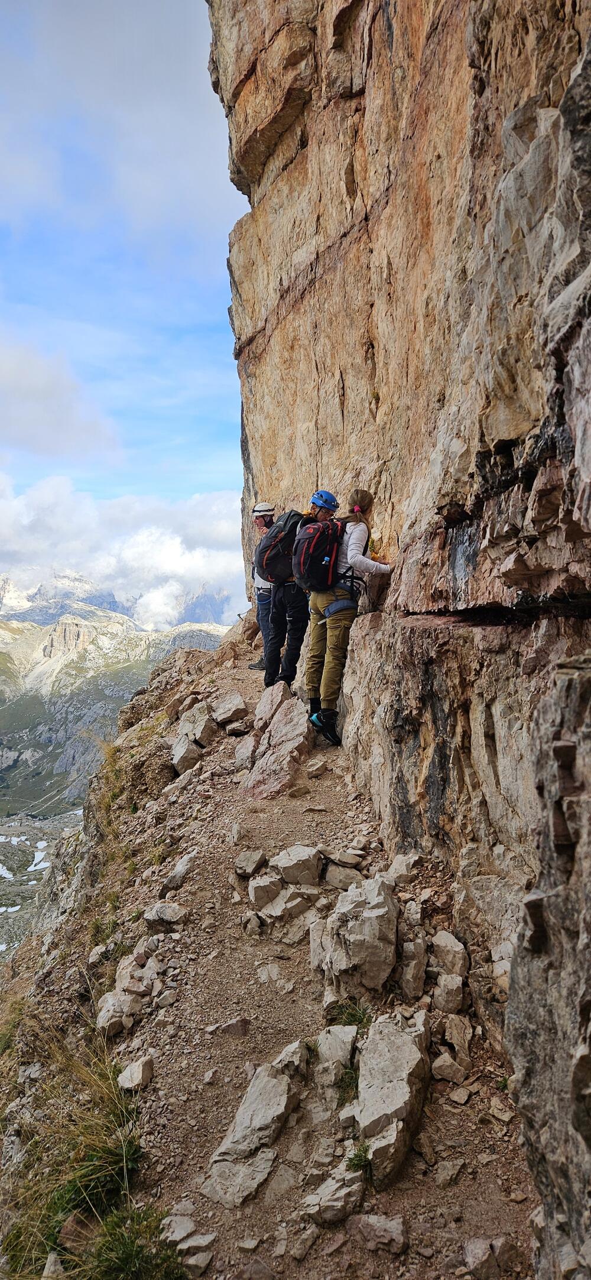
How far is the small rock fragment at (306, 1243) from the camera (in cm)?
376.4
